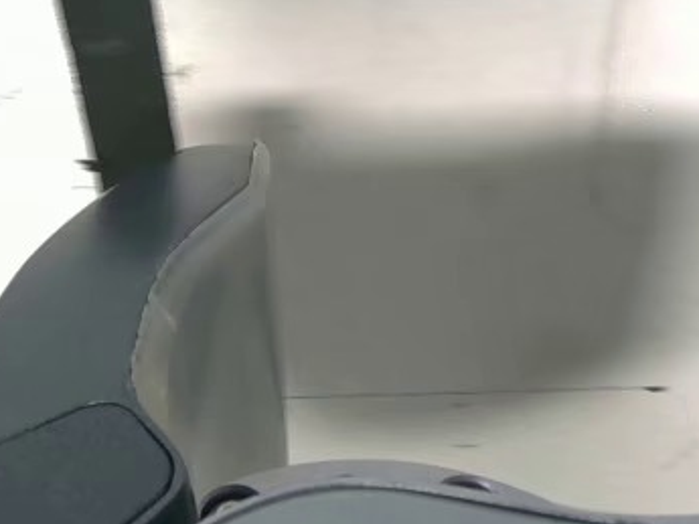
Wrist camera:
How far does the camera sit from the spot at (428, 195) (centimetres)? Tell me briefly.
Depth: 18.2 cm.
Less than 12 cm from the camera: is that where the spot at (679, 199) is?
No
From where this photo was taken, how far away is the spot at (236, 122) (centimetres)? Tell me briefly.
Close to 16.8 cm.
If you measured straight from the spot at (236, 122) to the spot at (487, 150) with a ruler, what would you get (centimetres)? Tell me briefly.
Somewhere around 5.5 cm.
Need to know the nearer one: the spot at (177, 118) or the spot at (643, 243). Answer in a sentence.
The spot at (177, 118) is nearer the lens.
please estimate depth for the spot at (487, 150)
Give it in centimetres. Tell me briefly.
Maybe 17.6 cm.
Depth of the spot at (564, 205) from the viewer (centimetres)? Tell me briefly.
Roughly 18.6 cm.
